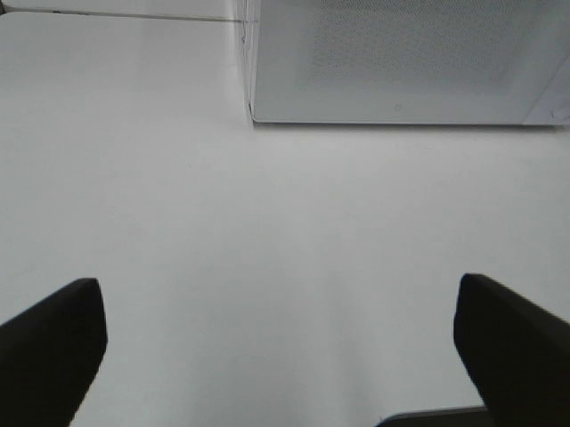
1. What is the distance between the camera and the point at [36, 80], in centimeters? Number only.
53.4
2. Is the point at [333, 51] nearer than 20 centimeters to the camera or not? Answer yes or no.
No.
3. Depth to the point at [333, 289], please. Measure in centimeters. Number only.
38.5
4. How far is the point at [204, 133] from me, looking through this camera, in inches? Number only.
19.5
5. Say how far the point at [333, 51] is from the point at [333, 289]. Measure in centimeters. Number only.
22.8
